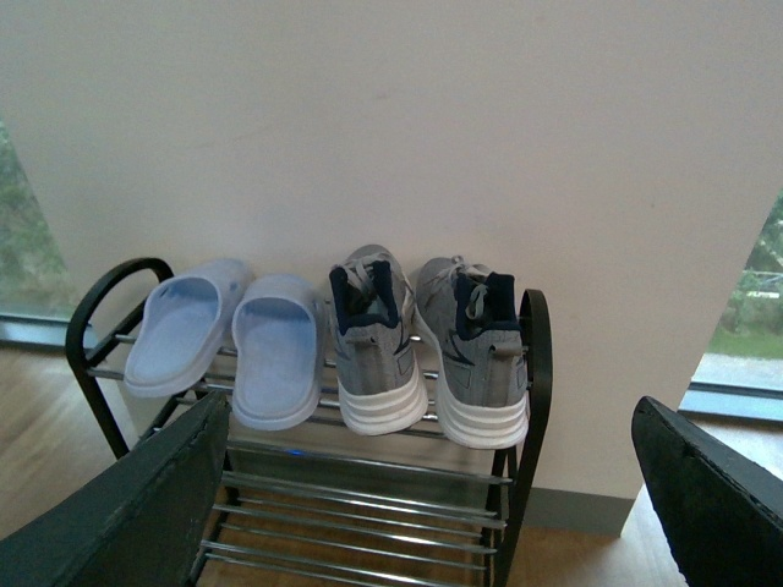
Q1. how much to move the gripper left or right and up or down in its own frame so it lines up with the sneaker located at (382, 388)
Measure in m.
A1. 0.017 left / 0.204 down

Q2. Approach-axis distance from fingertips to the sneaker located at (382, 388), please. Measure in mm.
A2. 246

